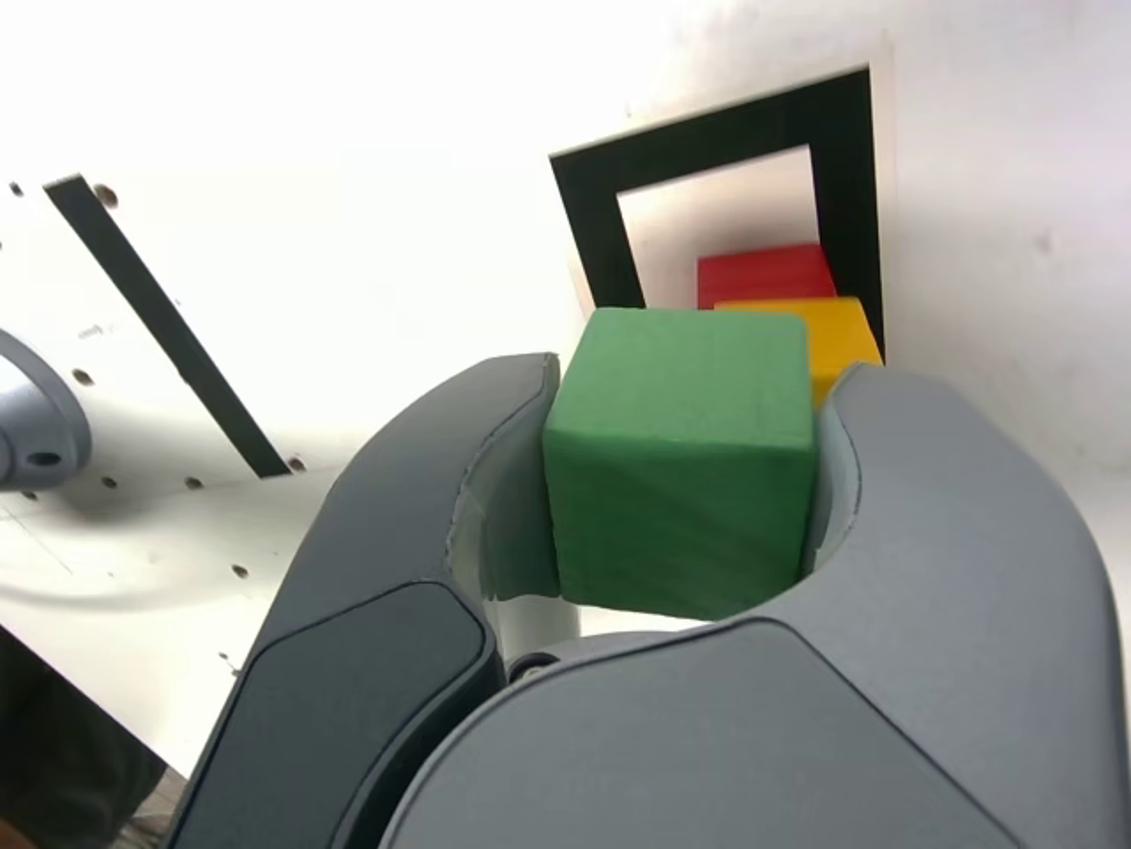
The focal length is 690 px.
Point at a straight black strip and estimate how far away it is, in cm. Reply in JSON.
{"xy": [73, 195], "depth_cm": 26.0}
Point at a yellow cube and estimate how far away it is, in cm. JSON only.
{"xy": [831, 317], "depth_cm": 18.4}
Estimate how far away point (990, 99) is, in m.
0.20
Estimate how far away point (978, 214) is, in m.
0.21
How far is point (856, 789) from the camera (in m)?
0.05
